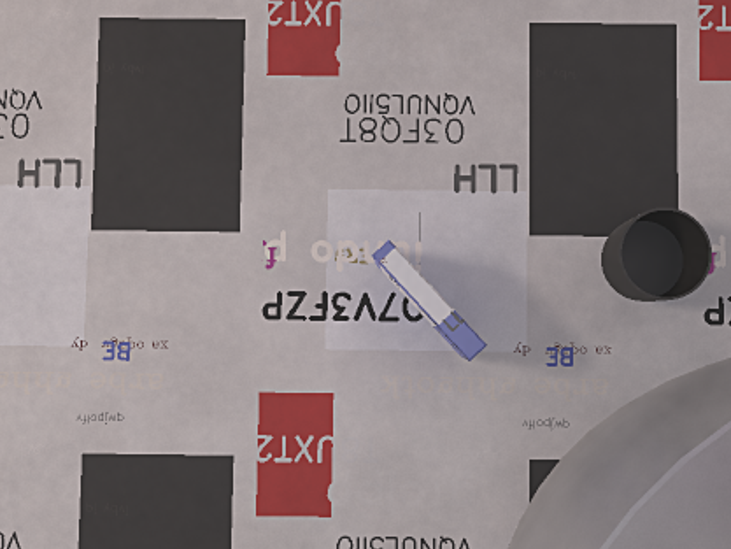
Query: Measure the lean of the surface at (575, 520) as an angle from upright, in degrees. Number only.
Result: 2
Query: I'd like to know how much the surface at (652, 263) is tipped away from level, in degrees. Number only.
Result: 0
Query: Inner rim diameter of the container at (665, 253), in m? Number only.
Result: 0.036
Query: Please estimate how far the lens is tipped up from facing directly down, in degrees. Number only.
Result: 5
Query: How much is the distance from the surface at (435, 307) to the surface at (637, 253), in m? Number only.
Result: 0.103
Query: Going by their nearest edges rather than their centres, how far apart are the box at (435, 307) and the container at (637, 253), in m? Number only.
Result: 0.064
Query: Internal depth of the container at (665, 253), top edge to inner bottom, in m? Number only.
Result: 0.026
